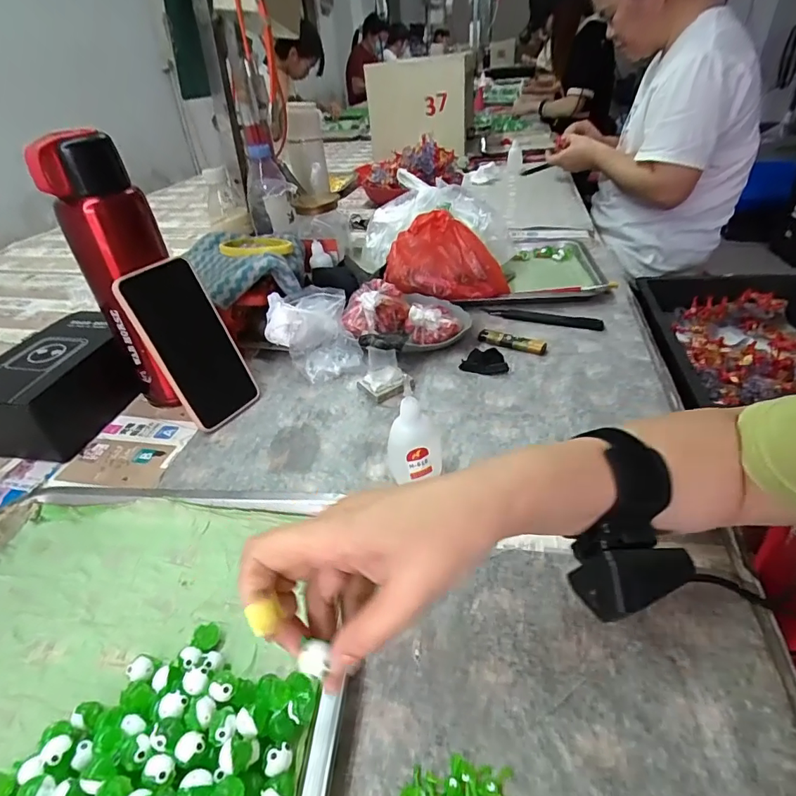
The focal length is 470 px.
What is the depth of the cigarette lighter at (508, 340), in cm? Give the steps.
Opposite edges: (478, 334), (546, 349)
Physical span parallel to the image plane ≈ 8.4 cm
Span in pixels = sqrt((546 - 478)^2 + (349 - 334)^2) = 70 px
Distance = focal length * physical span / span in pixels = 470 * 8.4 / 70 = 56.4 cm
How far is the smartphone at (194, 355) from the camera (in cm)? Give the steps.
Opposite edges: (143, 268), (235, 417)
Physical span parallel to the image plane ≈ 17.5 cm
Span in pixels = sqrt((235 - 143)^2 + (417 - 268)^2) = 175 px
Distance = focal length * physical span / span in pixels = 470 * 17.5 / 175 = 47.0 cm
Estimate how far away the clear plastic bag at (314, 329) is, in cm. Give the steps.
Opposite edges: (266, 339), (356, 340)
Physical span parallel to the image plane ≈ 10.7 cm
Span in pixels = sqrt((356 - 266)^2 + (340 - 339)^2) = 90 px
Distance = focal length * physical span / span in pixels = 470 * 10.7 / 90 = 55.9 cm
